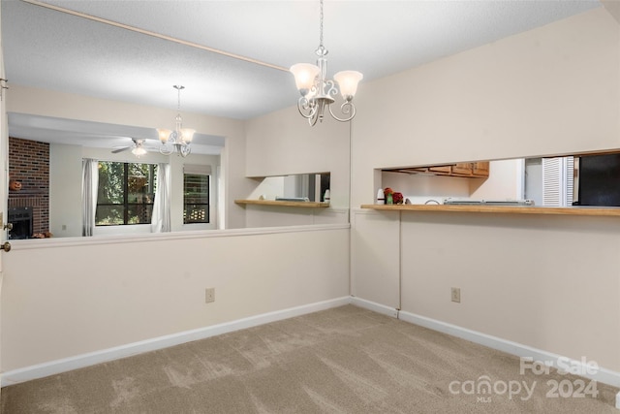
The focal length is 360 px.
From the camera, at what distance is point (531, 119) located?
2.46 meters

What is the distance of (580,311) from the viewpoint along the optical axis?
89.9 inches

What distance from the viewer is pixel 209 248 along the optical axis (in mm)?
2926

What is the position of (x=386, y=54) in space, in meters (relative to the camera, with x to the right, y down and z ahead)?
(0.62, -1.23, 2.90)

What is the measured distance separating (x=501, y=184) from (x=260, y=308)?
2365mm

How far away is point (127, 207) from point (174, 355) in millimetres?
1235

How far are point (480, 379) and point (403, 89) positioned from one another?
2402mm

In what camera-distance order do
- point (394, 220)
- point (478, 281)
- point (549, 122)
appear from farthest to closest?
point (394, 220) → point (478, 281) → point (549, 122)

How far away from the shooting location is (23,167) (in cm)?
233

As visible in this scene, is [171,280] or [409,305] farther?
[409,305]

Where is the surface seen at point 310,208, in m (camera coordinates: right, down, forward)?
(0.01, 0.02, 3.99)

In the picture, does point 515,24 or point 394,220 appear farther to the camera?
point 394,220

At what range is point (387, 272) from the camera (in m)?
3.50

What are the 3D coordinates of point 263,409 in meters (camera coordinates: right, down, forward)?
(-0.25, 1.09, 1.92)

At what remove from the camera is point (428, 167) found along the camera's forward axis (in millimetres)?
3279

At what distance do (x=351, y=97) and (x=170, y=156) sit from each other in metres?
1.85

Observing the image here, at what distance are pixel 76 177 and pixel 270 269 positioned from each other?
1724 mm

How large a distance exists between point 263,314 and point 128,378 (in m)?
1.24

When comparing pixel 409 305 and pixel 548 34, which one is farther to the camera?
pixel 409 305

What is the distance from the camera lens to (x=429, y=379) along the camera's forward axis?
2236mm

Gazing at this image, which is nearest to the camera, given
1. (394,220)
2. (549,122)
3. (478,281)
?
(549,122)

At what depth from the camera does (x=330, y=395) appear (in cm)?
207

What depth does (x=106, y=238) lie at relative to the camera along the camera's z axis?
2.49 m
